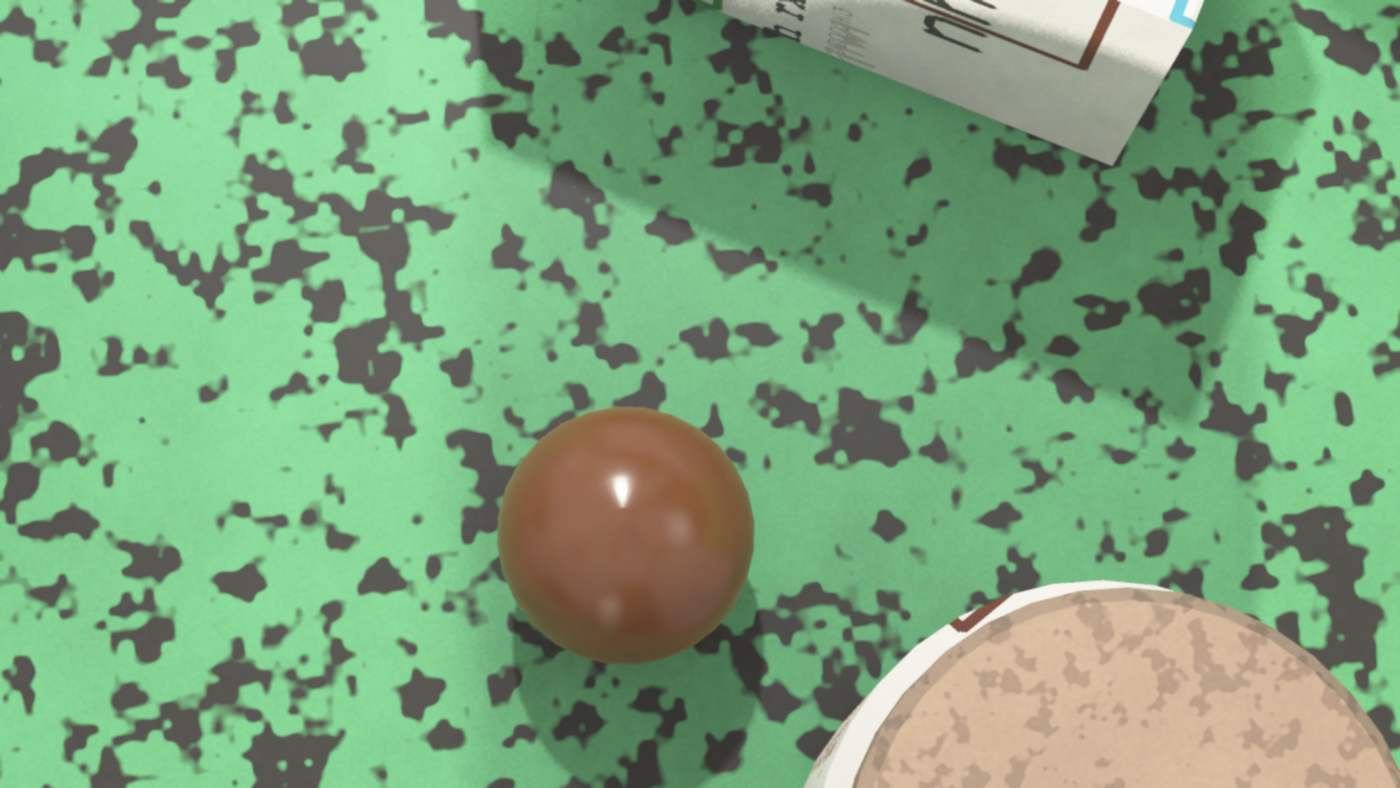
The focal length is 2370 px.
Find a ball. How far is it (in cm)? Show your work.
Pixel: (626, 535)
Edges: (497, 536), (753, 536)
Apparent size = 753 - 497 = 256 px
Physical size ≈ 4.2 cm
Depth = focal length * physical size / apparent size = 2370 * 4.2 / 256 = 38.9 cm
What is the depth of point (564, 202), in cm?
42.8
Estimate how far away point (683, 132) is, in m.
0.431
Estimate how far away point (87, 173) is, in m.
0.428
